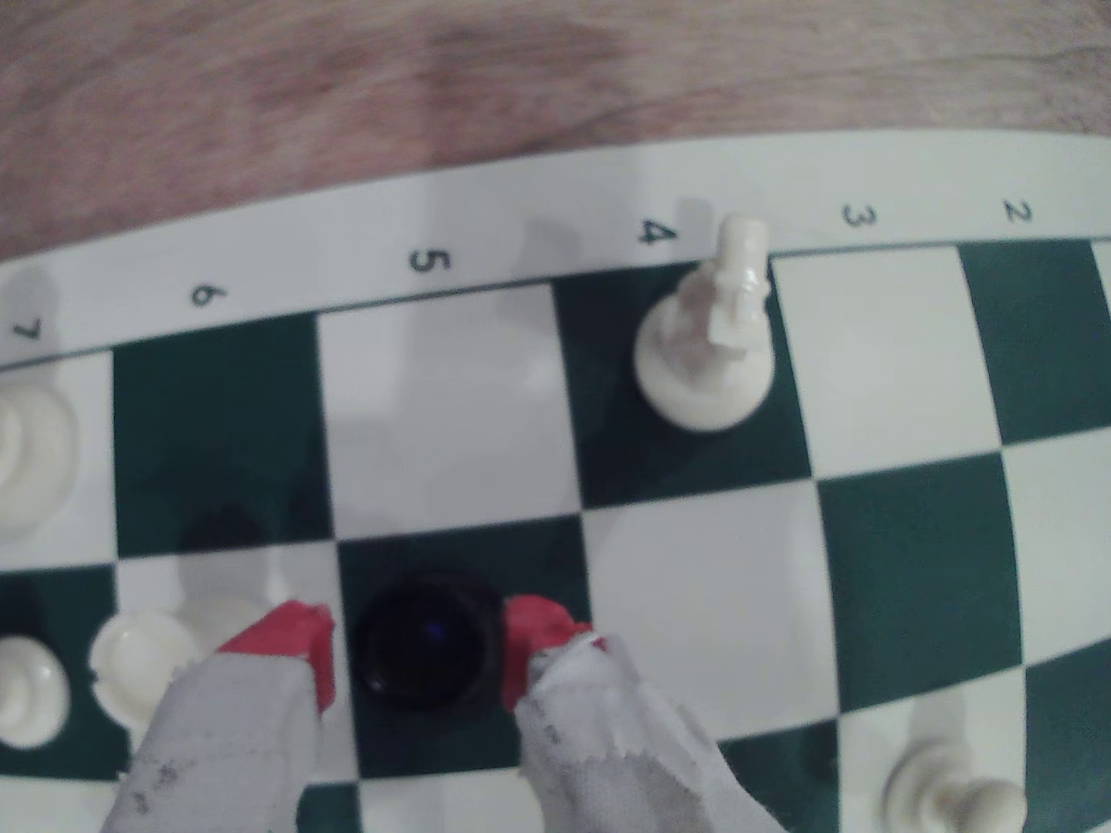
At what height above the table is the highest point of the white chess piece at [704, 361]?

3.8 centimeters

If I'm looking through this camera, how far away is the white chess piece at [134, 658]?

11.3 centimeters

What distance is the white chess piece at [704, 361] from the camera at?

12.4 centimeters

